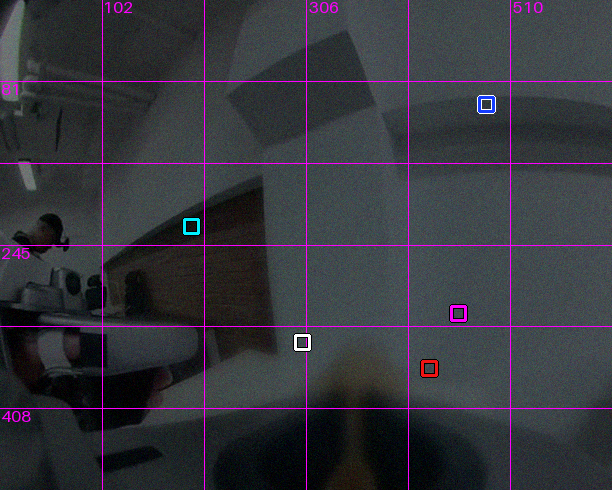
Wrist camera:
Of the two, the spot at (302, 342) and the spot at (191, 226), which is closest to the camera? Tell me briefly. The spot at (302, 342) is closer to the camera.
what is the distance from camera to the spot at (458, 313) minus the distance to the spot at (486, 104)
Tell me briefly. 4.2 inches, approximately.
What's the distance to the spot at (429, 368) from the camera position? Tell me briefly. Its depth is about 19.9 inches.
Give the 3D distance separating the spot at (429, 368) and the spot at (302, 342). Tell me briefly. I'd say 16.1 inches.
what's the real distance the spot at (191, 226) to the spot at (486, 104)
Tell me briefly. roughly 57.4 inches
